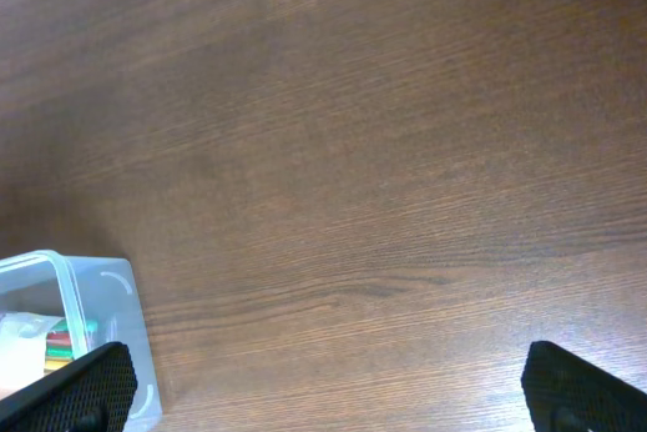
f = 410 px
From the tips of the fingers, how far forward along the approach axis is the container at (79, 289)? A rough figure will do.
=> about 19 cm
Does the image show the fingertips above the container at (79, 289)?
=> no
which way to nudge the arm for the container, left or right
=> left
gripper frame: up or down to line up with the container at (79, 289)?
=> down
